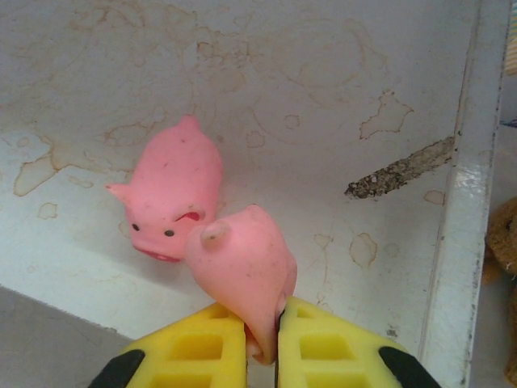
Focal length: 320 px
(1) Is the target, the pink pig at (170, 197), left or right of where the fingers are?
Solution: left
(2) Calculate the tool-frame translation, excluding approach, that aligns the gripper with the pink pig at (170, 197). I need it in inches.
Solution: 1.1in to the left; 1.1in up
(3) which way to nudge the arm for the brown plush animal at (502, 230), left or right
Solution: right
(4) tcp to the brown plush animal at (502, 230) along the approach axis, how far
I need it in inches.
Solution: roughly 10.2in
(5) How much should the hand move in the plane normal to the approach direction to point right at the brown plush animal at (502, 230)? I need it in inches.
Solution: 11.7in to the right; 5.3in down
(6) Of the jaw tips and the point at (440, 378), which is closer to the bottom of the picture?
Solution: the point at (440, 378)
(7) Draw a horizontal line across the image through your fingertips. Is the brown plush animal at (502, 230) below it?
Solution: no
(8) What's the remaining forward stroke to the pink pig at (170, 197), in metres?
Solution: roughly 0.021m
